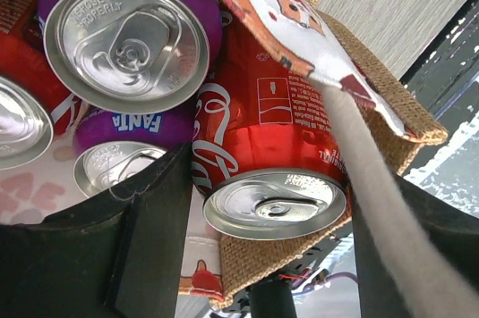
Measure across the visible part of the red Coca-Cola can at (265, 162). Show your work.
Physical size ≈ 9.7 cm
Edge pixels: (225, 27), (288, 237)
Size in the image = √((288 - 225)² + (237 - 27)²) = 219 px
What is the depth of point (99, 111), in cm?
14.8
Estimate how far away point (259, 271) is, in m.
0.17
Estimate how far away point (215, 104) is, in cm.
13.8
